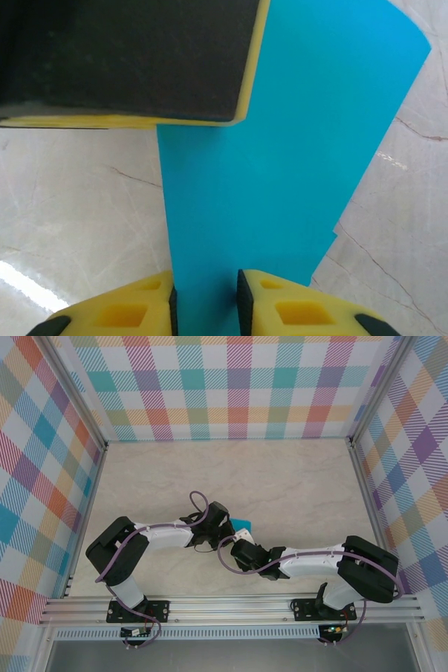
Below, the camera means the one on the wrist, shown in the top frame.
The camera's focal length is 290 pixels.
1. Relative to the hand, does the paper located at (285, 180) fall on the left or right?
Right.
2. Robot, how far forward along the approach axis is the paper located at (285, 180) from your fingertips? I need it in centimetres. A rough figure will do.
About 3 centimetres.
